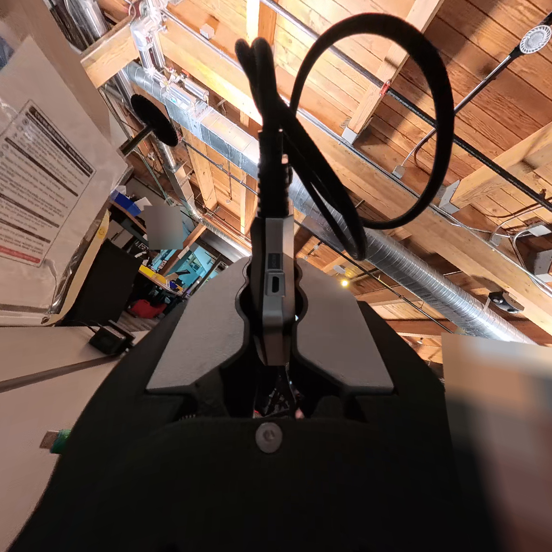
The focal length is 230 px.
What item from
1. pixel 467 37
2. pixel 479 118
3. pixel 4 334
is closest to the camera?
pixel 4 334

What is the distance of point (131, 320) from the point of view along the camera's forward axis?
153.93 inches

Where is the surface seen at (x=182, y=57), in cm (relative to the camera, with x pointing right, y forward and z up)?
(-99.1, 244.4, 230.4)

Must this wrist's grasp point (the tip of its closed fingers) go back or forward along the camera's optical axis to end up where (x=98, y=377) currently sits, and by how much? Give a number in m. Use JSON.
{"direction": "forward", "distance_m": 0.435}

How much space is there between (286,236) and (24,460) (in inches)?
18.68

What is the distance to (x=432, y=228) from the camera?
2426 millimetres

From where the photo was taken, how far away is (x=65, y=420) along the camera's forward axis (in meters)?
0.404

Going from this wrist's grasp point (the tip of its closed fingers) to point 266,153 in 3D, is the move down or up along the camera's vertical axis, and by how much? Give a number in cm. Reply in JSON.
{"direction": "up", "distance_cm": 4.0}

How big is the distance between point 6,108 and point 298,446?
0.417 meters

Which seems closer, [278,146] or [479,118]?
[278,146]

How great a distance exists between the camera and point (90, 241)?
1.413 ft

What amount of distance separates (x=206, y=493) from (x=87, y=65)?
11.324 feet

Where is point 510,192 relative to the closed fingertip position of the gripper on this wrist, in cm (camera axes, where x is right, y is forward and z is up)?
(225.7, 208.2, 79.6)

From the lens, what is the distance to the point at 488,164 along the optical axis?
172.8 cm

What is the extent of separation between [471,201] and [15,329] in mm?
3109

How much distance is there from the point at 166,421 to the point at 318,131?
2867 mm

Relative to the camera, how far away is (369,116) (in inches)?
86.82

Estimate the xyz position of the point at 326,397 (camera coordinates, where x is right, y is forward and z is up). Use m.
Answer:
(0.013, 0.060, -0.032)

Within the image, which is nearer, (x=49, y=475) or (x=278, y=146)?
(x=278, y=146)

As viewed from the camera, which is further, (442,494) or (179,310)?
(179,310)

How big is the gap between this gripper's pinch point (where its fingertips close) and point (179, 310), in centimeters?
6.9

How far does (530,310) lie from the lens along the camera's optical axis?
8.354 ft

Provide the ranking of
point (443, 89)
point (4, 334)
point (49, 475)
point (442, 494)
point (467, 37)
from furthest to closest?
1. point (467, 37)
2. point (4, 334)
3. point (49, 475)
4. point (443, 89)
5. point (442, 494)

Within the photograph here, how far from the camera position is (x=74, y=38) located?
111.60 inches

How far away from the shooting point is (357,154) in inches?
95.89

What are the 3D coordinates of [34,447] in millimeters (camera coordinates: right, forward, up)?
(-345, 330, -245)

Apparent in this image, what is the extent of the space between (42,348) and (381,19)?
2.576ft
